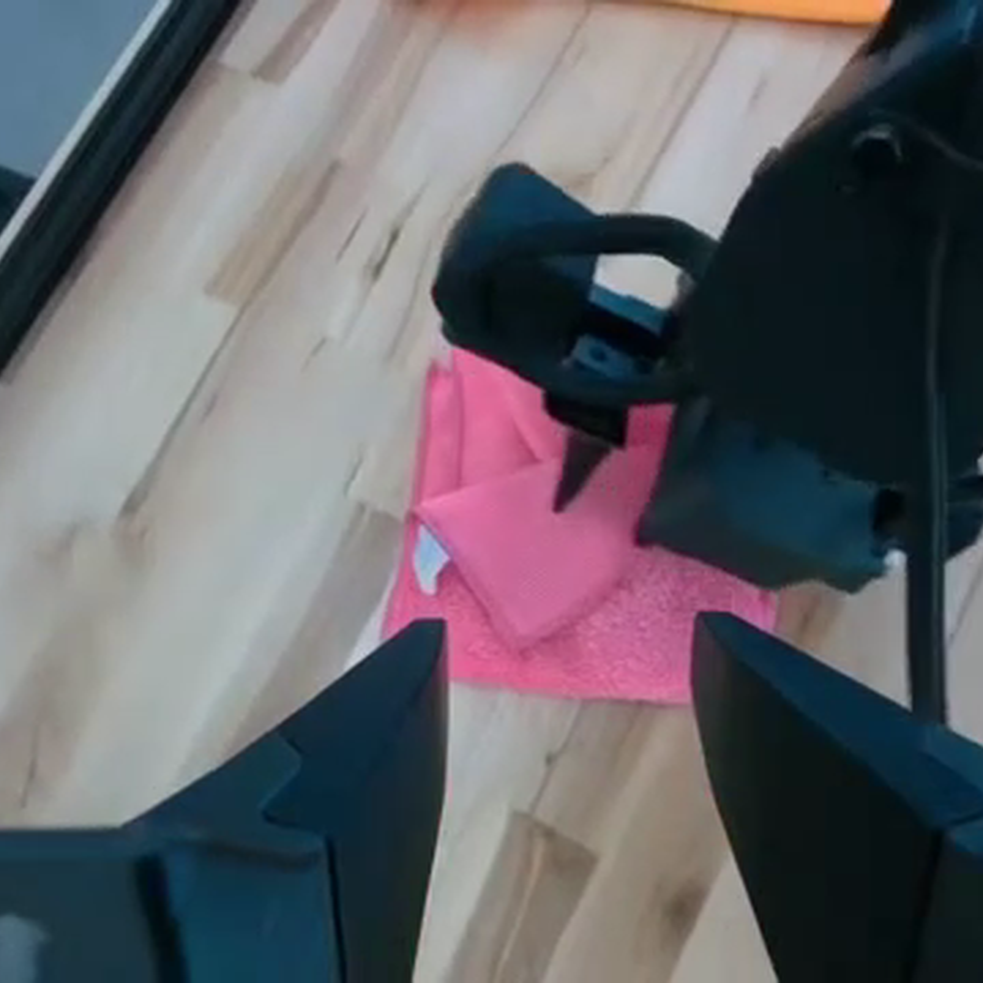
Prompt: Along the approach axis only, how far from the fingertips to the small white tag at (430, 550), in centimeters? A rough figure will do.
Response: About 26 centimeters, forward only.

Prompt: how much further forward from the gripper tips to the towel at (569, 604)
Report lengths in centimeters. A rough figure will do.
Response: Around 23 centimeters forward.

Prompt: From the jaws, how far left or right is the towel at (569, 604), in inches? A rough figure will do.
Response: For the towel at (569, 604): 1 inch to the right.

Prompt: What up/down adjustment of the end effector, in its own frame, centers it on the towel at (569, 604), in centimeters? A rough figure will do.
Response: The gripper's vertical error to the towel at (569, 604), expressed in its own frame, is 11 centimeters down.

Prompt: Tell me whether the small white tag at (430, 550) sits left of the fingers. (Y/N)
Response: Y

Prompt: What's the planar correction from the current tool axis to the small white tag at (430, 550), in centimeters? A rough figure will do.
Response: To line the gripper up with the small white tag at (430, 550) in its own frame, it should move 3 centimeters left and 10 centimeters down.

